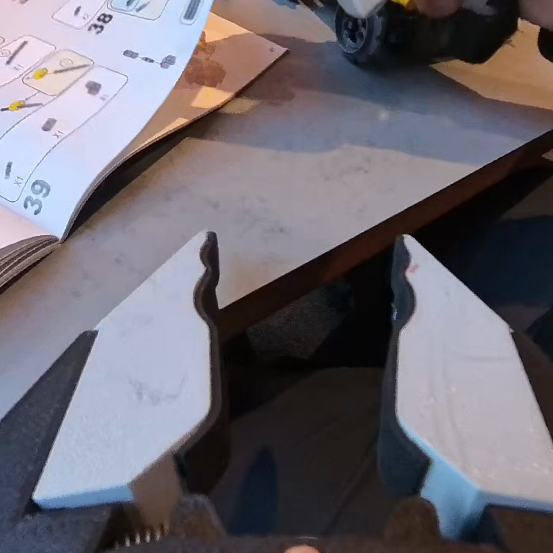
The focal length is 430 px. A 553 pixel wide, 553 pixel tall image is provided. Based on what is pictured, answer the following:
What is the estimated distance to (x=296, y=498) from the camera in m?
0.195

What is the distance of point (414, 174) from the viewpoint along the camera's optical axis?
21.5 cm

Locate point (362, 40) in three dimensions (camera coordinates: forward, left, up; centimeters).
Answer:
(24.9, -5.2, 13.9)

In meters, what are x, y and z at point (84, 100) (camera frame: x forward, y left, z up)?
(0.186, 0.079, 0.074)

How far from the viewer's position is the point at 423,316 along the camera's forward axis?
3.68 inches

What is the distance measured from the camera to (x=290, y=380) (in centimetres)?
23.8

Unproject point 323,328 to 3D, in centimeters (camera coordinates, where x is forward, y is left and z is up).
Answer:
(88.5, -10.4, -10.8)

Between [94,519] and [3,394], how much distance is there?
0.293ft

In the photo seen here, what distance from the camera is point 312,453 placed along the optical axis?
0.206 meters

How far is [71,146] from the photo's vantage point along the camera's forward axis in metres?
0.171

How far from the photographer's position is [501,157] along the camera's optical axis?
0.772ft

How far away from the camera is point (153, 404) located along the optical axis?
77 mm

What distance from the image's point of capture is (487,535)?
0.194ft
